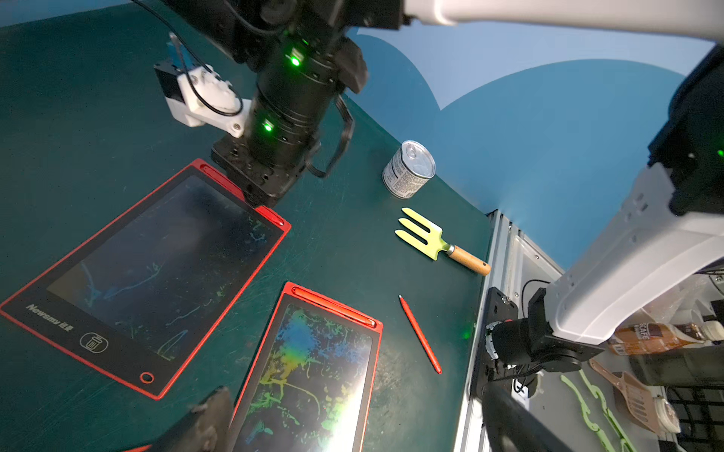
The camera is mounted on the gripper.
> How wide do my fingers need to spread to hold the labelled metal can @ <409, 168>, in cm?
Around 9.3cm.
> Please tell me the depth of the yellow-green fork @ <431, 238> as seen from the camera. Answer in cm.
Around 44.6cm.
> Tell me the distance from the viewpoint to the labelled metal can @ <409, 168>. Answer in cm.
Around 41.0cm.
> So how far is the yellow-green fork @ <431, 238> from the labelled metal can @ <409, 168>, in cm?
Around 12.1cm.
